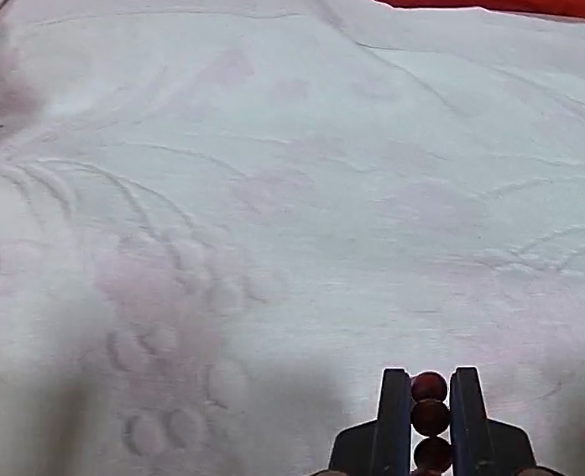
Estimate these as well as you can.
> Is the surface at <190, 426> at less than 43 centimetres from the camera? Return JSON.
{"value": true}
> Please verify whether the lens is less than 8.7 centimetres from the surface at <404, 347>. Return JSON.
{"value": false}
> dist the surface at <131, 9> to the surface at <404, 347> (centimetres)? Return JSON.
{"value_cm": 39.9}
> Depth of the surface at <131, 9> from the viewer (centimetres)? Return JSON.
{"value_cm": 43.7}
